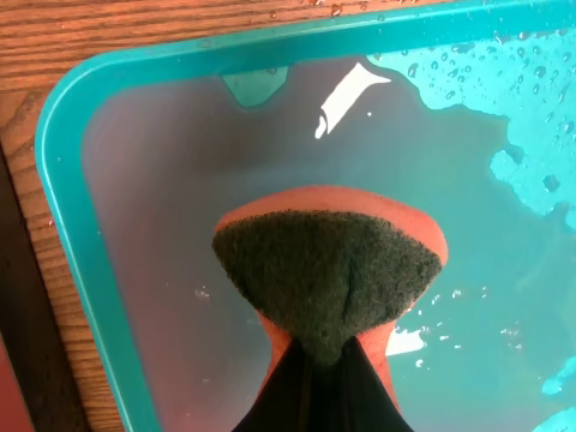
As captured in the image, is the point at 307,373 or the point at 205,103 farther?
the point at 205,103

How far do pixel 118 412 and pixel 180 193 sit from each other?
140 millimetres

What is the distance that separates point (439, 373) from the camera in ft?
0.745

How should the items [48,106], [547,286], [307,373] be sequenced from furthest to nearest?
[547,286] > [48,106] > [307,373]

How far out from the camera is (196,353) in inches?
8.89

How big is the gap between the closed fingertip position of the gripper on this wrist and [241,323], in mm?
132

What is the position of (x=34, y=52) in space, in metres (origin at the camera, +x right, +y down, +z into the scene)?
(-0.116, -0.075, 0.188)

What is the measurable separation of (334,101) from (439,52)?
0.056 meters

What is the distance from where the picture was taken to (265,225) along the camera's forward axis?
0.089m

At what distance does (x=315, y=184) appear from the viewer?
200mm

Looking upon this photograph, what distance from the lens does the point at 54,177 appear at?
0.622 feet

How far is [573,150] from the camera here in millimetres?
192

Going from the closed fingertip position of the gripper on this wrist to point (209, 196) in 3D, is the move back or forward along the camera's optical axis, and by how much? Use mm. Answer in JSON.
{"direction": "forward", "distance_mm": 108}

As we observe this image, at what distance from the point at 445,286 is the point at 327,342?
0.154 m

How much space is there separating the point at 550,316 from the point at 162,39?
257mm

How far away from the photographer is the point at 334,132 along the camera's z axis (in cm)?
19.3

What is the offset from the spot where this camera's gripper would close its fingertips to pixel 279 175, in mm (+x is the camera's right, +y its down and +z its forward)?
(-12, -54, 104)

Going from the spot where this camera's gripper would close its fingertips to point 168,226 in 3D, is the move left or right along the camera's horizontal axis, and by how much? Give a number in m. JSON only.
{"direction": "left", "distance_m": 0.069}

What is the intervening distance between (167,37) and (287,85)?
2.32 inches

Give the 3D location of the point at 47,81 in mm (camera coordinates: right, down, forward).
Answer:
(-112, -63, 191)

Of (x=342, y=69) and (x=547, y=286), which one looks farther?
(x=547, y=286)

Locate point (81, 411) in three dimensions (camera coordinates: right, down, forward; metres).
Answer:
(-0.119, 0.113, 0.235)

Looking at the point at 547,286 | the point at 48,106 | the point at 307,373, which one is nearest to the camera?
the point at 307,373

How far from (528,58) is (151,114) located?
7.33 inches

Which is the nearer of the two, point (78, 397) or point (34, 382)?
point (34, 382)

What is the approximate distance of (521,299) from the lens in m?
0.214

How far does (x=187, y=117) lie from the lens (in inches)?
7.60
